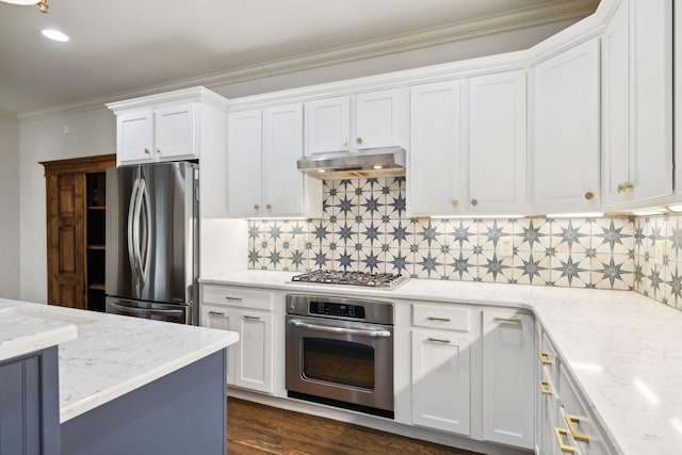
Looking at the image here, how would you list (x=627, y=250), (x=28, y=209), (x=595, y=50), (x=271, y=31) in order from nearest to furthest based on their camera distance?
(x=595, y=50), (x=627, y=250), (x=271, y=31), (x=28, y=209)

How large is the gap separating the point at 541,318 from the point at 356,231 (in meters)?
1.64

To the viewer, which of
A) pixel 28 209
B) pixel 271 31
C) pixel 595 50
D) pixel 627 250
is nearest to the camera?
pixel 595 50

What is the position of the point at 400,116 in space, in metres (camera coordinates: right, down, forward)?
(0.41, -0.77, 2.64)

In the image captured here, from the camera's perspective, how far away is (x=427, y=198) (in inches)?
101

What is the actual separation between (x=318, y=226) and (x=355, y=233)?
34cm

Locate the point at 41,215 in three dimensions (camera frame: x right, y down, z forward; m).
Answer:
(-3.76, -0.15, 4.78)

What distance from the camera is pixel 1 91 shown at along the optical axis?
410 cm

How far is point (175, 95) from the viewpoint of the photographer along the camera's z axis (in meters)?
3.09

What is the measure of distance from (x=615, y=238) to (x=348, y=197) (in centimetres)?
183

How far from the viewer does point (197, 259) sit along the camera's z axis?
9.84 feet

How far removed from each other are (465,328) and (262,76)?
279 cm

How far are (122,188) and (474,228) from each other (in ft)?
9.23

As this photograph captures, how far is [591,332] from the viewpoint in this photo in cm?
143

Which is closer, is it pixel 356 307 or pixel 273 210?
pixel 356 307

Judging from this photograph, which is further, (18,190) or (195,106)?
(18,190)

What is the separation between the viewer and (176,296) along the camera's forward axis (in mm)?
2949

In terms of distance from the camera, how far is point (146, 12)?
261cm

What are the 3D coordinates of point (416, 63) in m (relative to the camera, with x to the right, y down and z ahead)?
(0.59, -1.29, 2.99)

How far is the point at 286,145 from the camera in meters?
2.99

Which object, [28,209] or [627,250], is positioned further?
[28,209]

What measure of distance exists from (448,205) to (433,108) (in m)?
0.66

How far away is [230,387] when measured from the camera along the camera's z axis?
2990 mm
